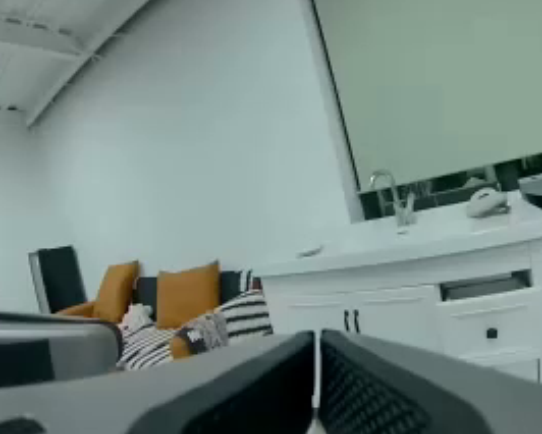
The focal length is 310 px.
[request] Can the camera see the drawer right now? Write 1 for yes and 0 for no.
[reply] 1
